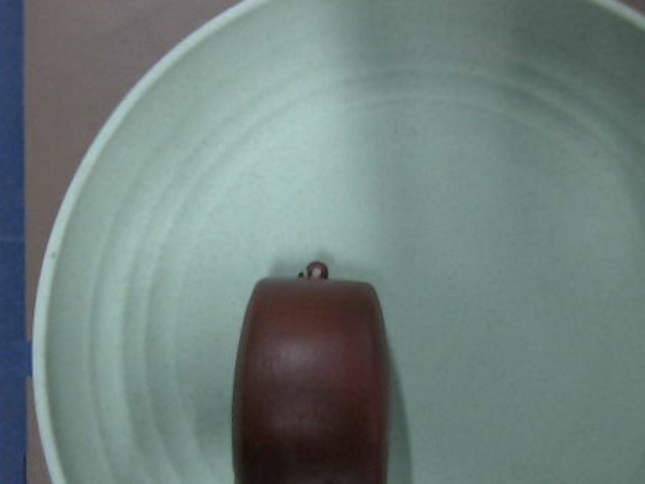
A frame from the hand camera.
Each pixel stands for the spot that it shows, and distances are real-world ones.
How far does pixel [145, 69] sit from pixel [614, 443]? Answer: 17.1cm
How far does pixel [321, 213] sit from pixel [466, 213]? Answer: 4.1cm
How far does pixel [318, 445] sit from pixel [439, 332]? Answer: 5.6cm
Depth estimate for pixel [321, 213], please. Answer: 19.5cm
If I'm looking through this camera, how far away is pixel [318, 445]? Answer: 15.1cm
